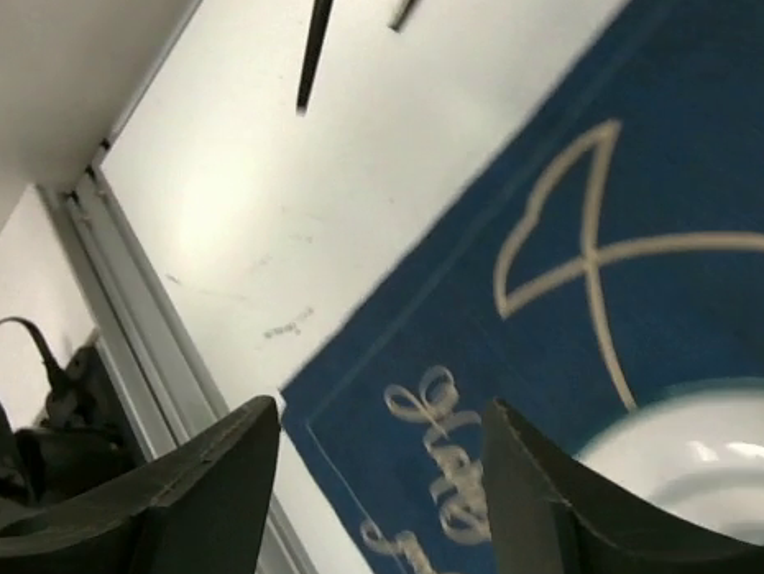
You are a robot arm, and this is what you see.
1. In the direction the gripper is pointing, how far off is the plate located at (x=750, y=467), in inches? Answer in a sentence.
Looking down the gripper's axis, the fingertips are behind the plate located at (x=750, y=467) by 1.4 inches.
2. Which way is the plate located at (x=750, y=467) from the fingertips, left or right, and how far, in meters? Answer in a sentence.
The lateral offset of the plate located at (x=750, y=467) from the gripper fingertips is 0.135 meters right.
